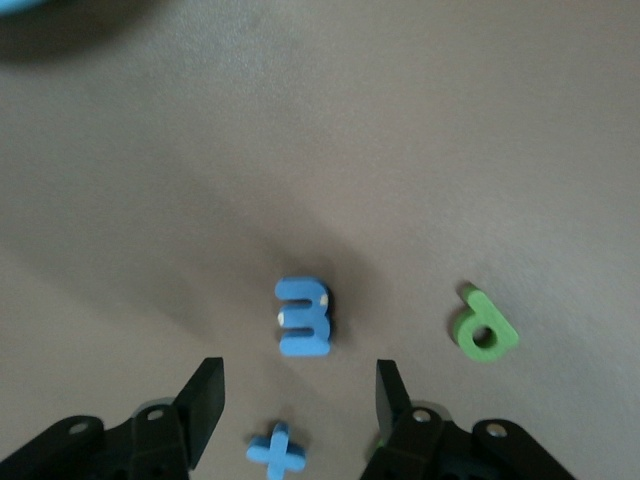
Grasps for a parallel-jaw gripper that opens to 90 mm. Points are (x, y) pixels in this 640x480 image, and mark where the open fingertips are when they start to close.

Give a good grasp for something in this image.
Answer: [[257, 315], [352, 313]]

